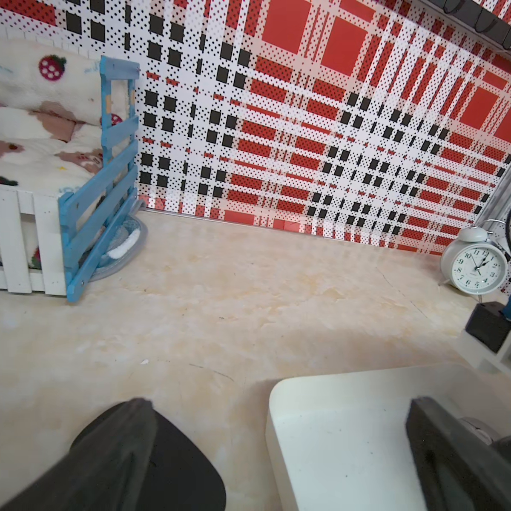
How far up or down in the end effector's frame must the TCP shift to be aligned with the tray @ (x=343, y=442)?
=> Down: 0.177 m.
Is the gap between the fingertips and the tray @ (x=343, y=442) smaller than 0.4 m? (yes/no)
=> Yes.
